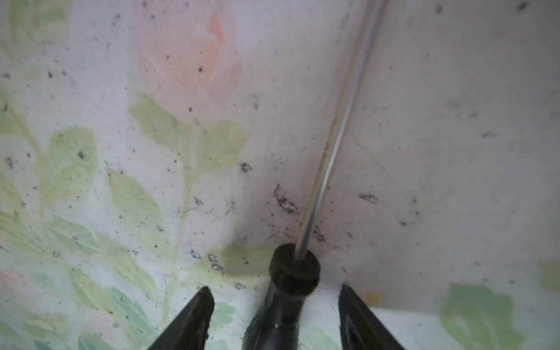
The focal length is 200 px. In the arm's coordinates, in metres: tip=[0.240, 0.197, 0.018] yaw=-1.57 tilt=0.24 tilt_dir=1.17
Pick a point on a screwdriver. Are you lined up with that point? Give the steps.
Screwdriver: pixel (294, 269)
Spot straight below the gripper: (273, 292)
Gap right in the picture ≈ 0.010 m
Gap up in the picture ≈ 0.019 m
Picture right, in the arm's axes = (cos(yaw), sin(yaw)) = (cos(-1.57), sin(-1.57)) = (0.001, -1.000)
Picture up, in the arm's axes = (-sin(yaw), cos(yaw)) = (1.000, 0.001)
Move = gap right × picture right + gap up × picture up = 0.010 × (0.001, -1.000) + 0.019 × (1.000, 0.001) = (0.019, -0.010) m
Target = tip + move = (0.240, 0.197) + (0.019, -0.010) = (0.259, 0.187) m
Length of the move = √(0.019² + (-0.010)²) = 0.021 m
Lined up (within 0.02 m)? 0.021 ≥ 0.02, so no
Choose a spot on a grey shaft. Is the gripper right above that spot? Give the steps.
Grey shaft: pixel (313, 207)
Spot straight below the gripper: (273, 292)
Gap right in the picture ≈ 0.016 m
Gap up in the picture ≈ 0.042 m
Picture right, in the arm's axes = (cos(yaw), sin(yaw)) = (cos(-1.57), sin(-1.57)) = (0.001, -1.000)
Picture up, in the arm's axes = (-sin(yaw), cos(yaw)) = (1.000, 0.001)
Move = gap right × picture right + gap up × picture up = 0.016 × (0.001, -1.000) + 0.042 × (1.000, 0.001) = (0.042, -0.016) m
Target = tip + move = (0.240, 0.197) + (0.042, -0.016) = (0.282, 0.181) m
Length of the move = √(0.042² + (-0.016)²) = 0.045 m
Lined up (within 0.02 m)? 0.045 ≥ 0.02, so no
